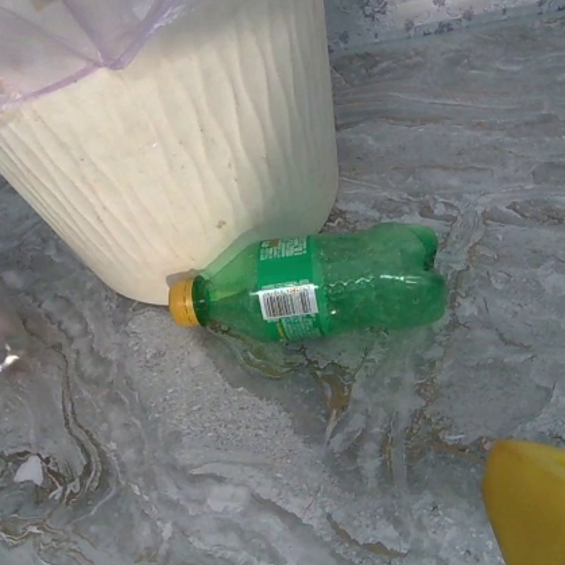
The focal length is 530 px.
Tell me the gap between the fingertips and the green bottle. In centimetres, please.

The green bottle is 20.1 cm away.

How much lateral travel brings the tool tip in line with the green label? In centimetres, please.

That's 3.8 cm right.

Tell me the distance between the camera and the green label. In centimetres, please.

The green label sits about 29.2 cm away.

